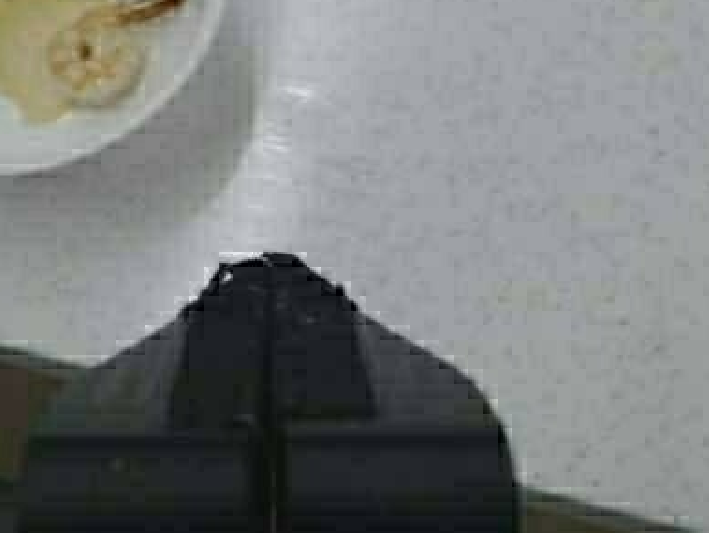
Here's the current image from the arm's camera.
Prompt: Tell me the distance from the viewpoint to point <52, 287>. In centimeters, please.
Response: 40.8 cm

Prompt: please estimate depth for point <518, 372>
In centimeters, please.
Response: 39.0 cm

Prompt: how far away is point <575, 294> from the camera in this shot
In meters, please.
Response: 0.396 m

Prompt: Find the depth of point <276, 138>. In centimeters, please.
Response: 41.9 cm

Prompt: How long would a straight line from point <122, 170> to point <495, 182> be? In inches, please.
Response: 5.2 in

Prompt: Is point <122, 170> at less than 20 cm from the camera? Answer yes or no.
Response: no

